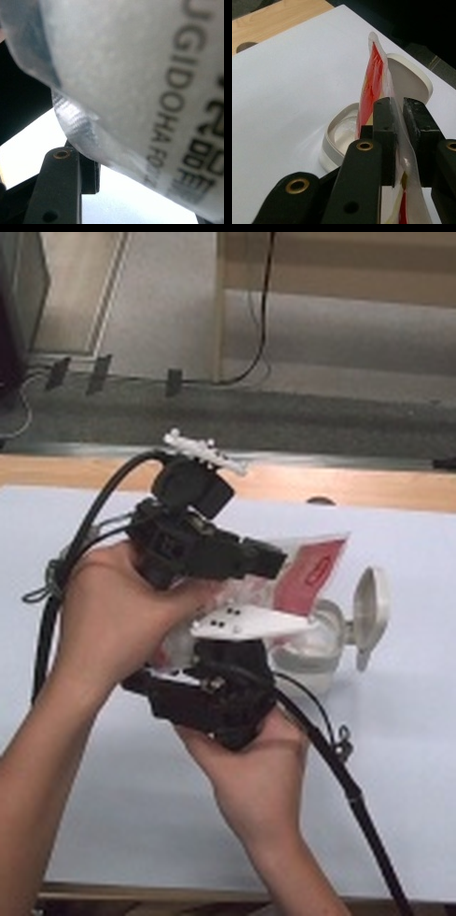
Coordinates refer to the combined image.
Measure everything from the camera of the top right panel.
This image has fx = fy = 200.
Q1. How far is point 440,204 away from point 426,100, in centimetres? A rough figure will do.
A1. 16 cm.

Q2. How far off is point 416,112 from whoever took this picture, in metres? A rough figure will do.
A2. 0.09 m.

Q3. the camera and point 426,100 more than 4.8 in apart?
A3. Yes.

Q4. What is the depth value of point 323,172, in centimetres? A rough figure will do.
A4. 31 cm.

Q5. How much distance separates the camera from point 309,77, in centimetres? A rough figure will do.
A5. 39 cm.

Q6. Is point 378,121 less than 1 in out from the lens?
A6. No.

